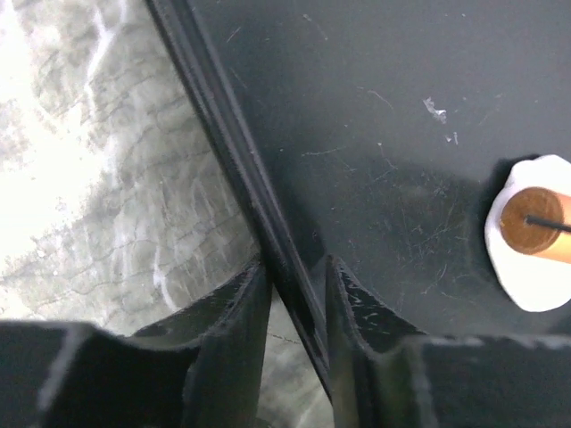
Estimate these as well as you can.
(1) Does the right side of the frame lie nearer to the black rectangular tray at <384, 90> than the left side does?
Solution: yes
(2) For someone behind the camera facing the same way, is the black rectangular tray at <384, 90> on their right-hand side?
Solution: yes
